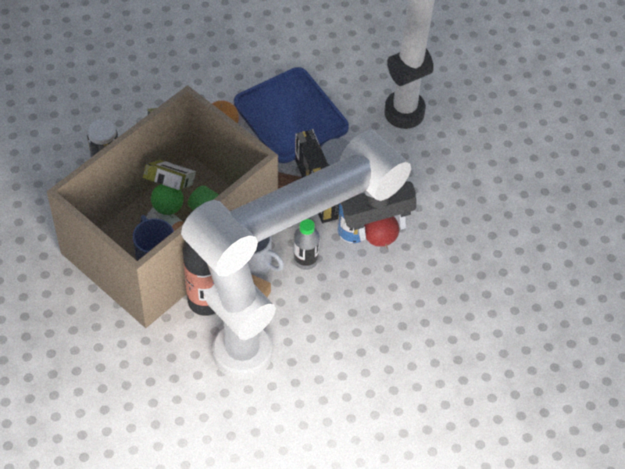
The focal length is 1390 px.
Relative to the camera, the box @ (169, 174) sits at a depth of 9.3 feet.
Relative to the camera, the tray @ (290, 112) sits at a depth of 10.2 feet.
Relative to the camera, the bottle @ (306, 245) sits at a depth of 9.2 feet.
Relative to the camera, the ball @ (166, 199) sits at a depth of 9.3 feet.
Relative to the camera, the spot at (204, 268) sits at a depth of 8.8 feet.
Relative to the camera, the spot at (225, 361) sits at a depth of 8.9 feet.
